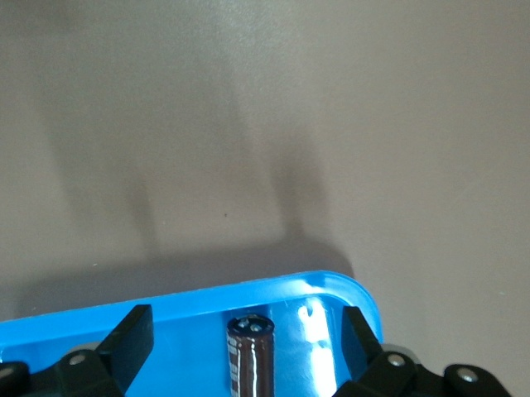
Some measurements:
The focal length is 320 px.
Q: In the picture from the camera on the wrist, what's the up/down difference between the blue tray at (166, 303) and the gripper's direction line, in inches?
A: 0.2 inches up in the wrist view.
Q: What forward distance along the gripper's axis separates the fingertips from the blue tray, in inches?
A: Close to 0.5 inches.
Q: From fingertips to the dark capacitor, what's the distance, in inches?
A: That's about 1.3 inches.
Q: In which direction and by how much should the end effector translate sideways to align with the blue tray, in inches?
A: 1.8 inches to the left, more or less.
